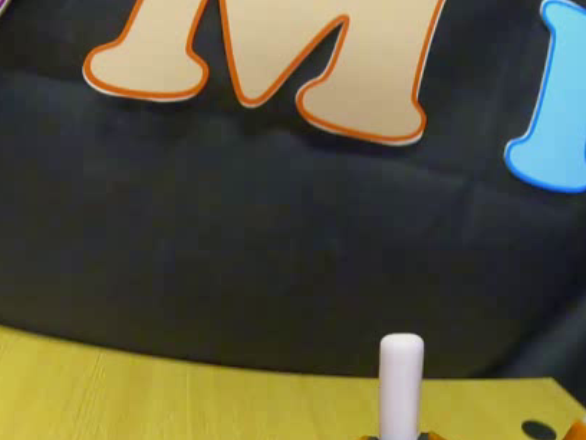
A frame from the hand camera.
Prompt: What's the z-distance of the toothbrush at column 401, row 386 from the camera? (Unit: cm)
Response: 11.6 cm

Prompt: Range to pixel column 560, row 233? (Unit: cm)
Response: 59.1 cm

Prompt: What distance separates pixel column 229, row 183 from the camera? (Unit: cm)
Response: 48.1 cm

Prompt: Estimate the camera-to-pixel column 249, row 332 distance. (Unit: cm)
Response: 55.4 cm

